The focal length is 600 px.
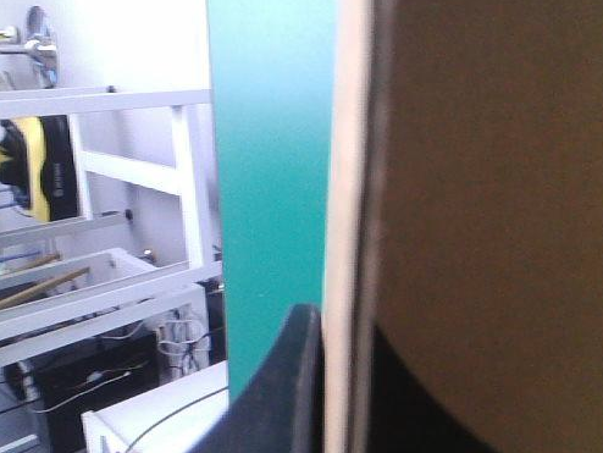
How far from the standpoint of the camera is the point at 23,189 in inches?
119.87

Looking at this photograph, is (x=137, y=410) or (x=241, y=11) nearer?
(x=241, y=11)

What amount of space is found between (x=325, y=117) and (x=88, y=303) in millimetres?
1693

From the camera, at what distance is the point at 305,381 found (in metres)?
0.09

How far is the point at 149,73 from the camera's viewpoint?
225.7cm

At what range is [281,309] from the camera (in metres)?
0.50

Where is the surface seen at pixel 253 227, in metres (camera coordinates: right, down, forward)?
(-0.040, 0.001, 0.503)

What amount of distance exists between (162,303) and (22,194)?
4.508ft

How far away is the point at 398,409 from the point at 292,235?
38.3 centimetres

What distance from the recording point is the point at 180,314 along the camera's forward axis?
2.24 metres

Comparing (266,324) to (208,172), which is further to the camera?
(208,172)

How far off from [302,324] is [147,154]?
2.37m

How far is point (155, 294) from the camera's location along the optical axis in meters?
2.06

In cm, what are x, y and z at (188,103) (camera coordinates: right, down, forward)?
(-36.6, -40.2, 195.6)

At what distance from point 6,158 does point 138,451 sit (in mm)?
1884

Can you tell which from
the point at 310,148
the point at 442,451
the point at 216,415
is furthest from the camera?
the point at 216,415

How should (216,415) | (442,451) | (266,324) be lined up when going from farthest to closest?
(216,415), (266,324), (442,451)

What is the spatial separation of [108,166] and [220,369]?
1.04m

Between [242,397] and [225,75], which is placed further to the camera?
[225,75]

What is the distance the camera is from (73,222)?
2.88 meters

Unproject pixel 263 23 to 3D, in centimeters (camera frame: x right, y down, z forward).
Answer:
(-2.8, -14.7, 43.0)

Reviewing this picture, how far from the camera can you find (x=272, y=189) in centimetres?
46.9

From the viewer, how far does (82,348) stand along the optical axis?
233.1 centimetres
